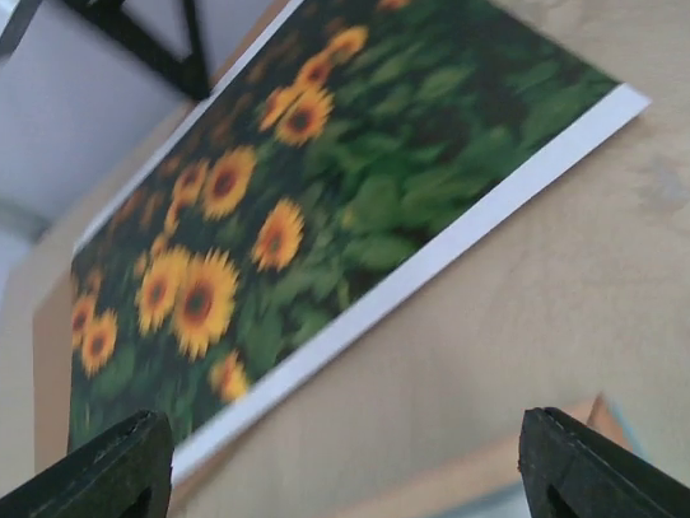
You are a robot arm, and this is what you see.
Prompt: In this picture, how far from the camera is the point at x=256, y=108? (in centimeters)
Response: 37.5cm

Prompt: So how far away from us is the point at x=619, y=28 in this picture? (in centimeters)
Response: 21.5cm

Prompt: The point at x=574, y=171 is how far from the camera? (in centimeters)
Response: 20.1cm

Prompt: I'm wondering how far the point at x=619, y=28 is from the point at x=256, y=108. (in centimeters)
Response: 24.5cm

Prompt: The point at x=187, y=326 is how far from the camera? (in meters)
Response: 0.319m

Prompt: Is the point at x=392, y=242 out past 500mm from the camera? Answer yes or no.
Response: No

